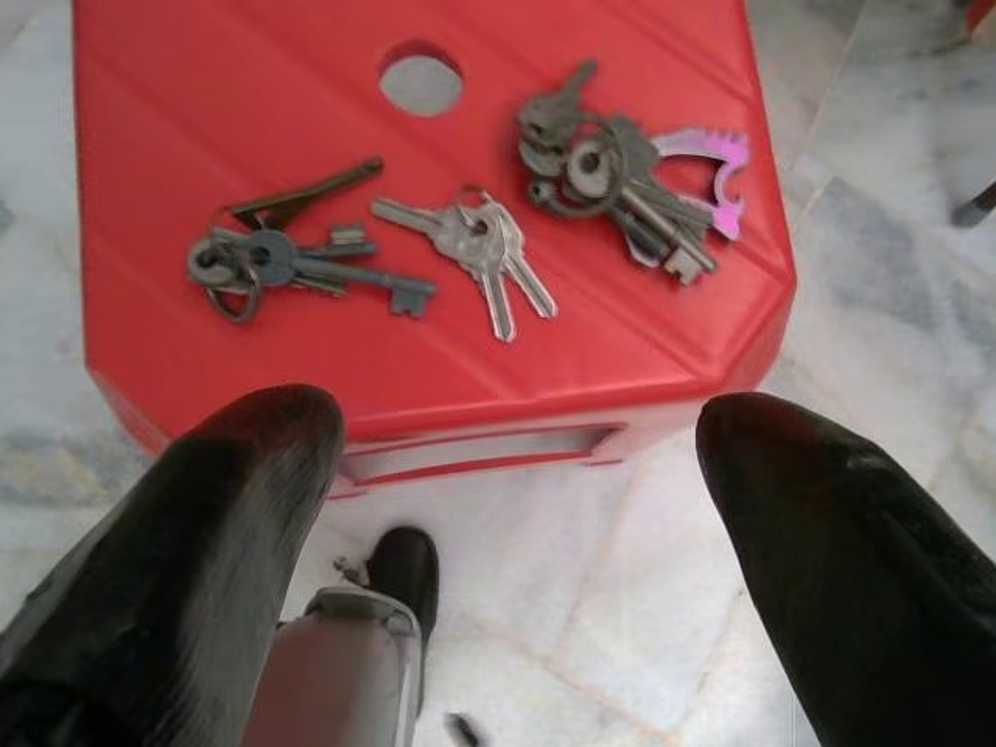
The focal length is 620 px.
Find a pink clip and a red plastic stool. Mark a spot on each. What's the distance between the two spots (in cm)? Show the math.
Pink clip: at (730, 151), depth ≈ 23.7 cm
Red plastic stool: at (173, 109), depth ≈ 24.4 cm
Offset across the image ≈ 21.8 cm
Depth offset = 24.4 − 23.7 = 0.7 cm
Straight-line distance = √(offset across the image² + depth offset²) = √(21.8² + 0.7²) = 21.8 cm
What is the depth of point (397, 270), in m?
0.232
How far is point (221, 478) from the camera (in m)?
0.066
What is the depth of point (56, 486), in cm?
64.8
